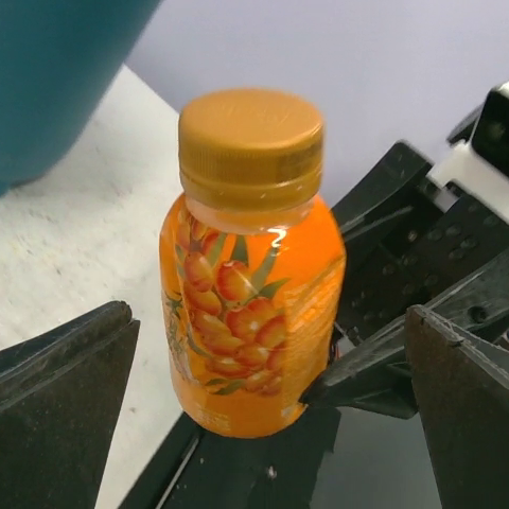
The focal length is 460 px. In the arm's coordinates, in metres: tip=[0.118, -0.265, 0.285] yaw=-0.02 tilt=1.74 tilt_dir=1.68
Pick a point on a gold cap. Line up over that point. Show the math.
Gold cap: at (249, 127)
Going straight down, the gripper lands at: (267, 312)
Gap right in the image ≈ -0.039 m
Gap up in the image ≈ 0.005 m
Image right, in the arm's axes = (cos(yaw), sin(yaw)) = (cos(-0.02), sin(-0.02)) = (1.000, -0.020)
Image up, in the arm's axes = (-sin(yaw), cos(yaw)) = (0.020, 1.000)
Move = gap right * image right + gap up * image up = -0.039 * (1.000, -0.020) + 0.005 * (0.020, 1.000) = (-0.039, 0.006) m
Target = tip + move = (0.118, -0.265) + (-0.039, 0.006) = (0.079, -0.259) m
Distance to move = sqrt((-0.039)^2 + 0.006^2) = 0.039 m
Lined up to begin with (within 0.02 m)? 0.039 >= 0.02, so no
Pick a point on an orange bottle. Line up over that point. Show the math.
Orange bottle: at (252, 246)
Going straight down, the gripper lands at: (267, 312)
Gap right in the image ≈ -0.022 m
Gap up in the image ≈ -0.007 m (measured in the arm's xy plane; from this camera angle, the point appears above the landing spot)
Image right, in the arm's axes = (cos(yaw), sin(yaw)) = (cos(-0.02), sin(-0.02)) = (1.000, -0.020)
Image up, in the arm's axes = (-sin(yaw), cos(yaw)) = (0.020, 1.000)
Move = gap right * image right + gap up * image up = -0.022 * (1.000, -0.020) + (-0.007) * (0.020, 1.000) = (-0.022, -0.007) m
Target = tip + move = (0.118, -0.265) + (-0.022, -0.007) = (0.096, -0.272) m
Distance to move = sqrt((-0.022)^2 + (-0.007)^2) = 0.023 m
Lined up to begin with (within 0.02 m)? 0.023 >= 0.02, so no
